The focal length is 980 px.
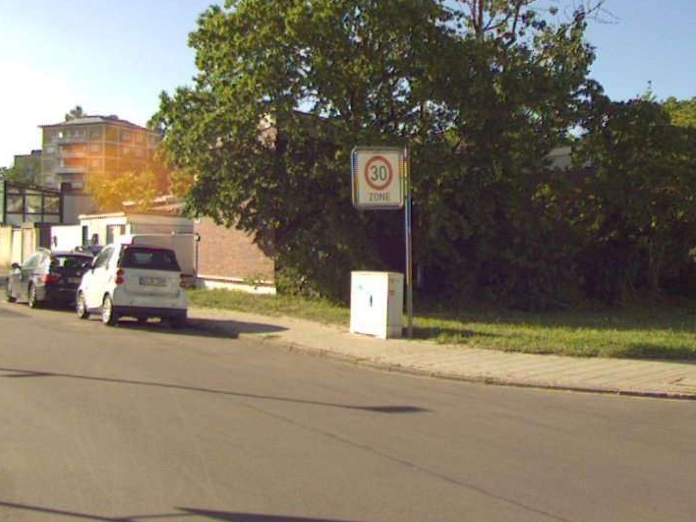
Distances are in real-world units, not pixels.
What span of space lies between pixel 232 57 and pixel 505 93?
5850 mm

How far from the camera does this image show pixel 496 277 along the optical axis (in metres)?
25.6

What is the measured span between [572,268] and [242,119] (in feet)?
29.0

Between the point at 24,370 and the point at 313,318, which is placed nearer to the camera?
the point at 24,370

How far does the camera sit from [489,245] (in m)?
22.8

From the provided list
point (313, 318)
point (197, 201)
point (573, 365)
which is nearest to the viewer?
point (573, 365)

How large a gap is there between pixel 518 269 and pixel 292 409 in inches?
788

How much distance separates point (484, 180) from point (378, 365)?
10064 mm

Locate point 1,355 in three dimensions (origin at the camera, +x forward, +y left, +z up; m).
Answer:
(12.61, 4.57, -1.20)

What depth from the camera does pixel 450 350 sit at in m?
13.9

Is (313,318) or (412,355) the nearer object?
(412,355)

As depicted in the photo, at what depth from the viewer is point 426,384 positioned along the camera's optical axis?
11.0 meters

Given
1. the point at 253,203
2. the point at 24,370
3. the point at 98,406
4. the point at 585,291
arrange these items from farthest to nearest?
the point at 585,291 > the point at 253,203 > the point at 24,370 > the point at 98,406

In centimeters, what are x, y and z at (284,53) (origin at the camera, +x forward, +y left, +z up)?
(1974, 130, 405)

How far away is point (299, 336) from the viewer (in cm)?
1595

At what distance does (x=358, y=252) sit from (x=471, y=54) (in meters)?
5.14

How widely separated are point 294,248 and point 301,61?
438 centimetres

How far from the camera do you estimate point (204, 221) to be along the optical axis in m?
28.2

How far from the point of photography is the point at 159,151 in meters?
22.8

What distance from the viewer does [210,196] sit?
23908 mm

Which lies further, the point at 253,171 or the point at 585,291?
the point at 585,291

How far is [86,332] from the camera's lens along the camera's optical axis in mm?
15804

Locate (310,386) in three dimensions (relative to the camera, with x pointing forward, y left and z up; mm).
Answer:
(10499, 419, -1304)
